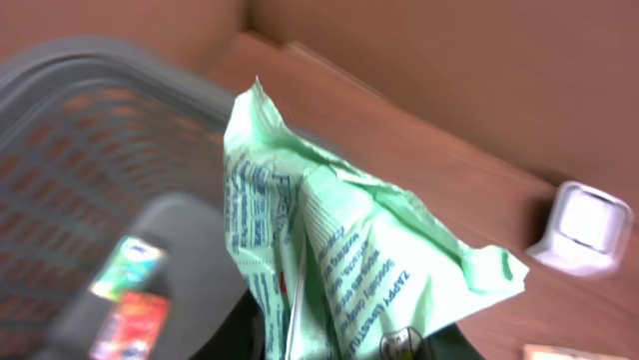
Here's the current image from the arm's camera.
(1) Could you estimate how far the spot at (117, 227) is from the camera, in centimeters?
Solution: 41.8 centimeters
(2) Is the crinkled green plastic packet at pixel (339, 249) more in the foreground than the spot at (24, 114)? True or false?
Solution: true
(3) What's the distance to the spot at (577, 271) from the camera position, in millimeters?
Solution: 520 millimeters
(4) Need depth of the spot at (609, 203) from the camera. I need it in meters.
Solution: 0.498 meters
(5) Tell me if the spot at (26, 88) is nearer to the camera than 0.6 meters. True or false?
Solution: true
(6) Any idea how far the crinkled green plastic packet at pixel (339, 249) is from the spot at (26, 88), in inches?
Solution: 11.6 inches
